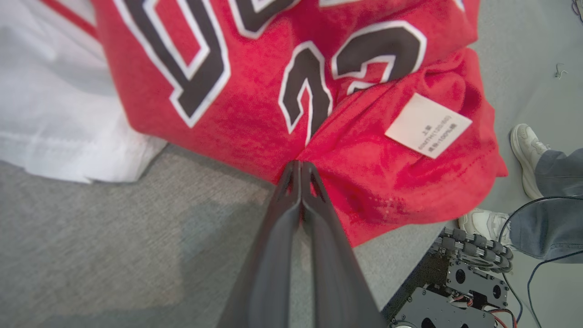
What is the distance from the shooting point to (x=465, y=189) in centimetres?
13.6

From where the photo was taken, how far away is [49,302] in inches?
3.24

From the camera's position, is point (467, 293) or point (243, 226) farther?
point (467, 293)

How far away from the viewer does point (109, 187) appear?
0.320ft

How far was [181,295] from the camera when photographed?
10.1 cm

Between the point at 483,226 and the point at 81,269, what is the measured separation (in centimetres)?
68.2

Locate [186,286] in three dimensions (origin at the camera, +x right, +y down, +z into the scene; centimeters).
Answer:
(-4.9, 6.0, 10.2)

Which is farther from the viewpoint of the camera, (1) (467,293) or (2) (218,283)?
(1) (467,293)

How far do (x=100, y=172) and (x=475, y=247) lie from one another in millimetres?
498

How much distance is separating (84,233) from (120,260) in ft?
0.064

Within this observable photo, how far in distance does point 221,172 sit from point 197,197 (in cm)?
1.7

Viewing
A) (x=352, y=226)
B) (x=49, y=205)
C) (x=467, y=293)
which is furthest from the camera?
(x=467, y=293)

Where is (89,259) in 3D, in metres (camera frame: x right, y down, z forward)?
(-0.086, 0.043, 0.090)

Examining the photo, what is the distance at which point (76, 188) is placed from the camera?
0.093 m

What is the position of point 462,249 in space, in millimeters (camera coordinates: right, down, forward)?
(289, 154, 361)

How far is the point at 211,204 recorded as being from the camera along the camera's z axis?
0.112 meters

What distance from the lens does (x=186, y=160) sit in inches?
4.38

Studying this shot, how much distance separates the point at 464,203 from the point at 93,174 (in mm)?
201

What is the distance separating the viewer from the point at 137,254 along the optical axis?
9.7 centimetres

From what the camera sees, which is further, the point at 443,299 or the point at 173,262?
the point at 443,299

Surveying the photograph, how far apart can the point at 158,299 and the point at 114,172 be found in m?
0.060

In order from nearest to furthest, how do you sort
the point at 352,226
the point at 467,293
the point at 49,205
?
1. the point at 49,205
2. the point at 352,226
3. the point at 467,293

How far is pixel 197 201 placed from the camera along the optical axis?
110 millimetres
